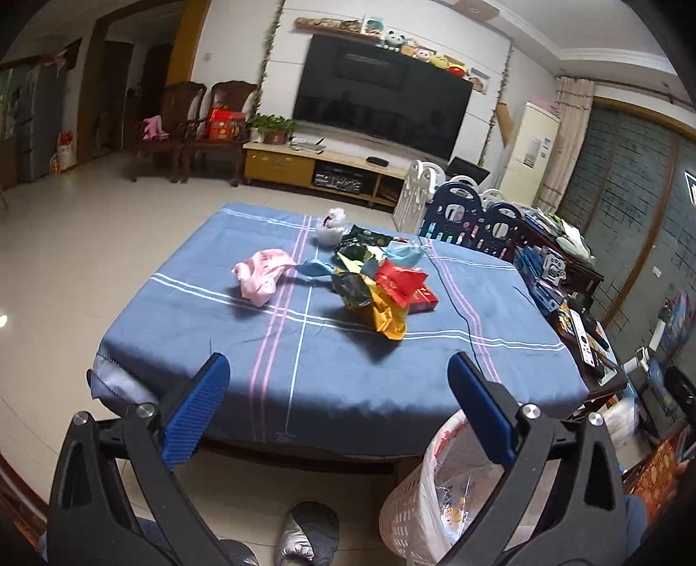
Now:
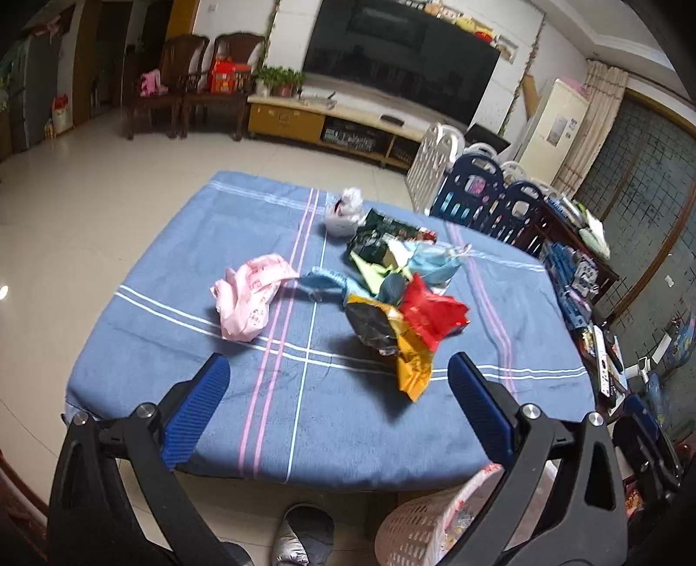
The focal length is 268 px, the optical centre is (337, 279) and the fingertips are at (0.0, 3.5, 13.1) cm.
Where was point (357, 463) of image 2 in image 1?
[349, 392]
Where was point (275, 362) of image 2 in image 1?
[280, 321]
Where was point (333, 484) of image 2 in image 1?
[329, 411]
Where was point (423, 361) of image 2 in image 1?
[393, 311]
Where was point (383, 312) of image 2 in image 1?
[360, 278]
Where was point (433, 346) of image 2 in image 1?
[402, 304]
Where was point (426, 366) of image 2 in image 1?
[397, 315]
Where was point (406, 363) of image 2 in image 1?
[380, 312]
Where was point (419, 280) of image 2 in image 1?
[389, 261]
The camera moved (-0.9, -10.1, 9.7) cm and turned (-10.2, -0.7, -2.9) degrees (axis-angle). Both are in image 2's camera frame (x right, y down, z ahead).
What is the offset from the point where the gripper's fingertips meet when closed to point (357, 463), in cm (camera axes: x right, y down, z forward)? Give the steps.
Match in image 1: (349, 392)
Lens distortion: too large to triangulate
Depth ≈ 21.8 cm
Right of the camera ≈ 2.0 cm
Down from the camera ≈ 18.0 cm
From the fingertips = (right, down, depth) − fingertips = (2.0, 18.0, 21.8) − (0.0, 3.5, 13.1) = (2.0, 14.5, 8.7) cm
Is that point where the fingertips would close? no
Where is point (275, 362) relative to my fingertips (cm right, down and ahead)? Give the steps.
Match in image 1: (280, 321)
Lens distortion: small
Corrected for the turn = (280, 321) rotated by (10.2, 0.7, 2.9) degrees = (283, 270)
Shift in y = 270 − 362 = -92 px
Pixels from centre = 270 − 279 = -9 px
Depth = (focal length × move down − pixels from centre × move ahead) / shift = (268 × (-10.1) − (-9) × 9.7) / (-92) = (-2706.8 − (-87.3)) / (-92) = -2619.5 / (-92) = 28.5 cm
Right of the camera ≈ -6.9 cm
Down from the camera ≈ 9.2 cm
From the fingertips = (right, down, depth) − fingertips = (-6.9, 9.2, 28.5) − (0.0, 3.5, 13.1) = (-6.9, 5.7, 15.4) cm
Is that point where the fingertips would close? no
